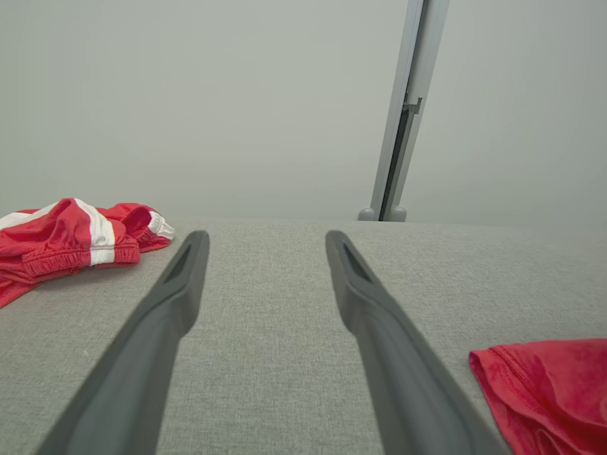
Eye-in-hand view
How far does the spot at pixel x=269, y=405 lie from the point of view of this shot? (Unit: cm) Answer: ~18.7 cm.
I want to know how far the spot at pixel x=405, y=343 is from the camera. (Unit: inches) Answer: ~2.6 in.
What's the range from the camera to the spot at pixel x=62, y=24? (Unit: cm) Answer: ~53.6 cm.
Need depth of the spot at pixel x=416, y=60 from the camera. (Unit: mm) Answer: ~646 mm.
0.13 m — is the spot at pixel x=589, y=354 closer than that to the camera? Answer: Nope.
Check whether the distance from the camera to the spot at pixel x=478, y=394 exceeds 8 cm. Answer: Yep.
